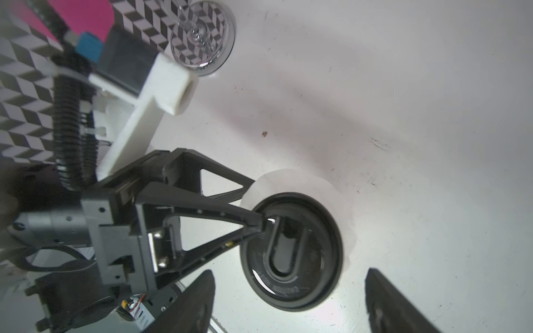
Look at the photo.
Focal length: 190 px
Question: Advance the TCP 7 cm along its approach direction: would it remain short of the black round lid at (291,250)?
Answer: no

